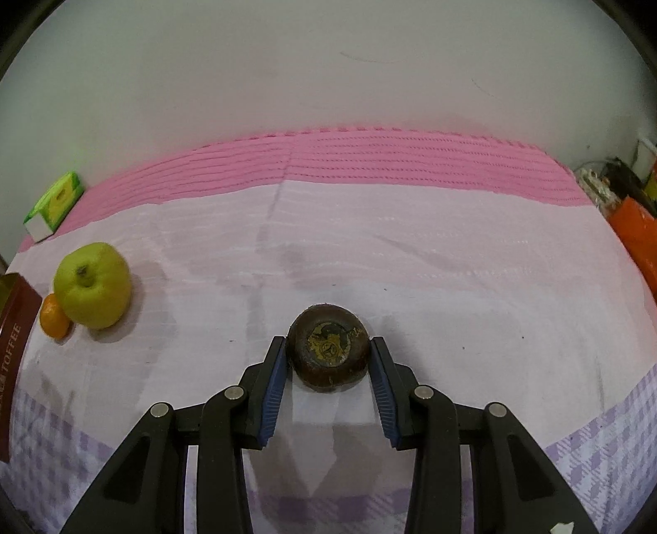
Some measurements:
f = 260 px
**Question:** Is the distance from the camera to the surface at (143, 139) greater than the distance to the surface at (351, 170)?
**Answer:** Yes.

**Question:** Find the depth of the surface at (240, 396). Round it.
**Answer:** 7 centimeters.

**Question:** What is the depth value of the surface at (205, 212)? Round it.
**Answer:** 22 centimeters.

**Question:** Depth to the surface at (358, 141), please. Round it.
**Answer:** 30 centimeters.

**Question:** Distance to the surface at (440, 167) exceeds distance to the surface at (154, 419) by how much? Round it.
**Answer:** 21 centimeters.

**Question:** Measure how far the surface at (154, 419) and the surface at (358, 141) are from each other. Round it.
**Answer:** 33 centimeters.

